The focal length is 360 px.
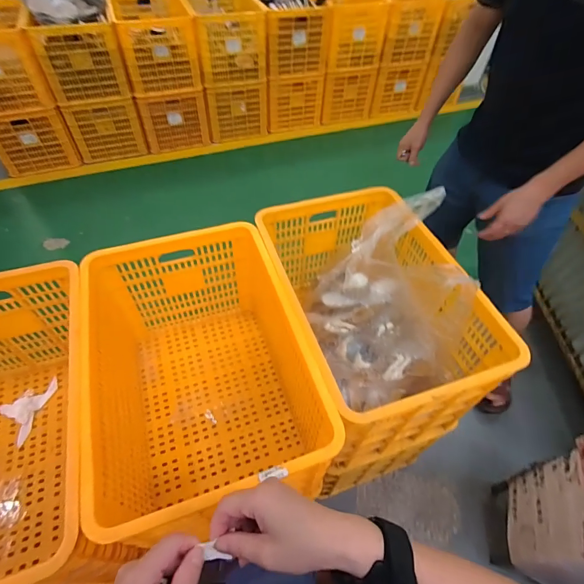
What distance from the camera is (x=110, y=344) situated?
0.828 meters

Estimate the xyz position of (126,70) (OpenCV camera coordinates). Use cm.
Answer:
(-93.0, -124.5, 204.5)

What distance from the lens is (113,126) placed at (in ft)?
7.334

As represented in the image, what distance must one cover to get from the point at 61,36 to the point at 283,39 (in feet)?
3.977

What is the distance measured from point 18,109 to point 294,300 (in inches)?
83.85

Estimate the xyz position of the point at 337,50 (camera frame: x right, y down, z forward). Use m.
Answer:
(0.305, -1.631, 2.455)

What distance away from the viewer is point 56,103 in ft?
6.674

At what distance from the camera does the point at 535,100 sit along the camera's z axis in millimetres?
777

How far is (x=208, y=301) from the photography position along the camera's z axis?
1124 millimetres

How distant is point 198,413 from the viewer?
3.271ft

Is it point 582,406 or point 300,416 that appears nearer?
point 300,416

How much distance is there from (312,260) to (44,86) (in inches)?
73.98

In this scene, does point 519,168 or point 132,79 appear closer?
point 519,168

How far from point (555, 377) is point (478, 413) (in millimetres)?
333

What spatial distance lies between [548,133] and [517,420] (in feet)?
3.516

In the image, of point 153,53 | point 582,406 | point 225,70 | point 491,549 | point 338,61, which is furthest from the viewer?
point 338,61

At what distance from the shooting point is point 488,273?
1194 millimetres

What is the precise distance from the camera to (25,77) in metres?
1.880

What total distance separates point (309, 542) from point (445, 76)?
1174mm

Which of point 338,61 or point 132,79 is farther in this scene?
point 338,61

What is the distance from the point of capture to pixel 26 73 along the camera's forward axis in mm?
1867

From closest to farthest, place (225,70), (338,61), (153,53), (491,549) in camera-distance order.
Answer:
(491,549), (153,53), (225,70), (338,61)

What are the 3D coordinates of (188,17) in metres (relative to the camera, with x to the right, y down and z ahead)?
(-0.580, -1.540, 2.035)
